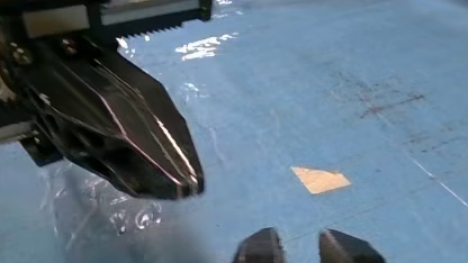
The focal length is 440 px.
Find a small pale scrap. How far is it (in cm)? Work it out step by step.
Position in the image: (317, 181)
Edges: (299, 179), (348, 185)
Size in the image = sqrt((348 - 299)**2 + (185 - 179)**2) = 49 px
Actual size ~ 2.8 cm
Depth = focal length * actual size / size in the image = 440 * 2.8 / 49 = 25.1 cm
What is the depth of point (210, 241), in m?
0.231
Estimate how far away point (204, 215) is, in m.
0.245
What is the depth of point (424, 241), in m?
0.220
